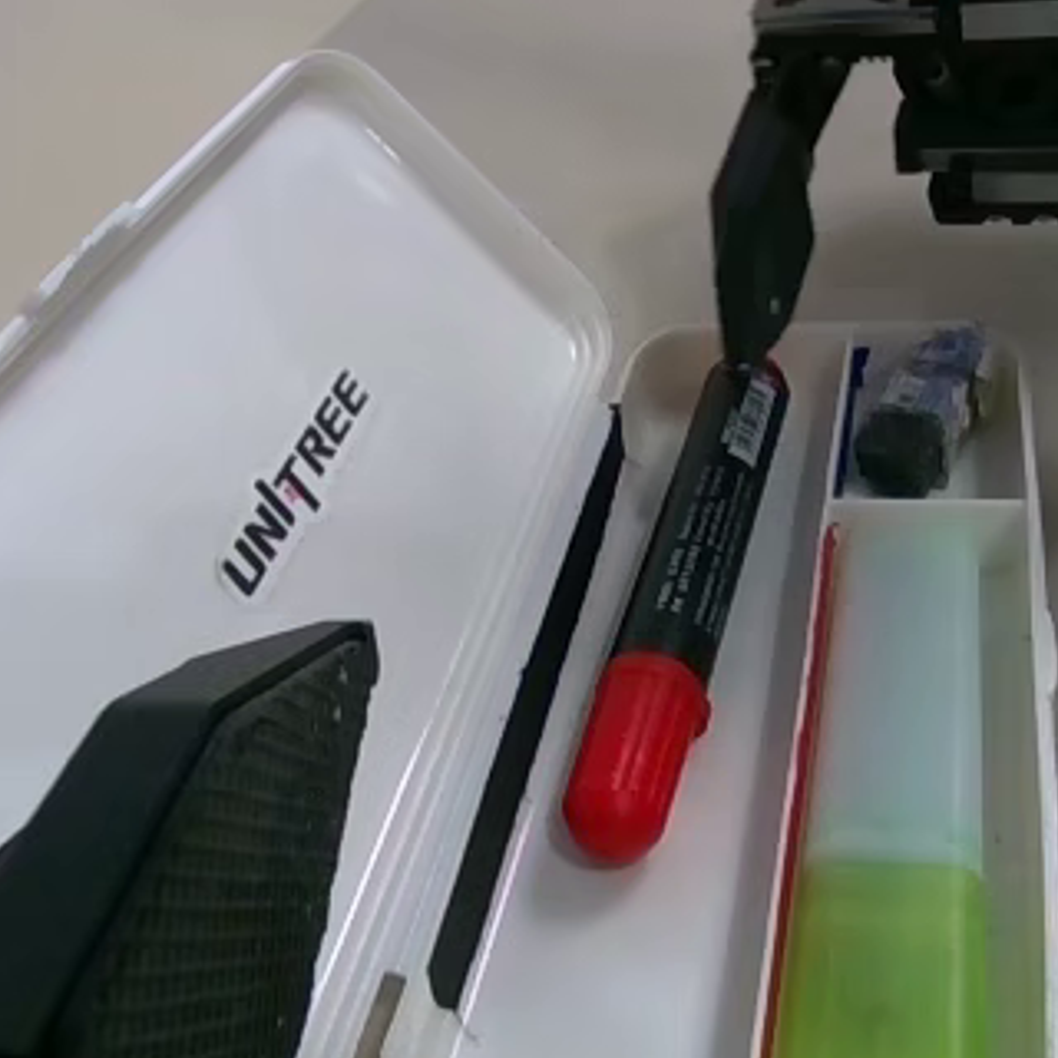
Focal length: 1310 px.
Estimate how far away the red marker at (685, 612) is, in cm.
23.2
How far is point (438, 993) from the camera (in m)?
0.189
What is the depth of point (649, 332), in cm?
32.0
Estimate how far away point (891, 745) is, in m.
0.211
